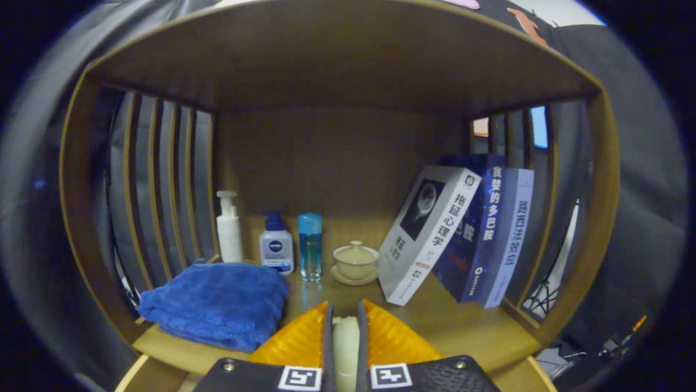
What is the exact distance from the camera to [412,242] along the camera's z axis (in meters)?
0.343

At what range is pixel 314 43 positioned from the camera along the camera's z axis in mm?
182

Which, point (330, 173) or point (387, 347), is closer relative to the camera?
point (387, 347)

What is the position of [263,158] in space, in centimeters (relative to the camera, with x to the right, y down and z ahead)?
(-16.7, -8.7, 44.9)

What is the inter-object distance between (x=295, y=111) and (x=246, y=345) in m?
0.447

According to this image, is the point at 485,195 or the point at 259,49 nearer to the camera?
the point at 259,49

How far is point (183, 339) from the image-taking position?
0.190 metres

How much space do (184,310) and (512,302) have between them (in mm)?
449

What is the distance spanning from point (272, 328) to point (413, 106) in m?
0.457

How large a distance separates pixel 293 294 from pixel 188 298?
177mm

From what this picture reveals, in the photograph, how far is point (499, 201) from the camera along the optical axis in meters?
0.288

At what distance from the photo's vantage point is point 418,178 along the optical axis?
449 millimetres

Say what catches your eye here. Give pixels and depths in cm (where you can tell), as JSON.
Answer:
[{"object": "clear blue bottle", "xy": [310, 245]}, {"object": "wooden top board", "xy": [341, 49], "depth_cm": 19.7}, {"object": "white pump bottle", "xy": [228, 229], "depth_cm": 39.1}, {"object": "saucer", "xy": [349, 282], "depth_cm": 37.4}, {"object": "folded blue towel", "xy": [217, 304], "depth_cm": 21.5}, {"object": "small blue-capped bottle", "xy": [275, 242], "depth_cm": 39.5}]

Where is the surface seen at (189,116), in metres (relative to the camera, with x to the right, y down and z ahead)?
(-0.270, -0.162, 0.324)

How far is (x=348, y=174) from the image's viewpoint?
0.462m

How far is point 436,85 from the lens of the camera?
0.283 m

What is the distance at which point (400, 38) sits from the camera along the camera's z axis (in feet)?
0.548

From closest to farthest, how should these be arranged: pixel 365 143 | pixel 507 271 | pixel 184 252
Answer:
1. pixel 507 271
2. pixel 184 252
3. pixel 365 143
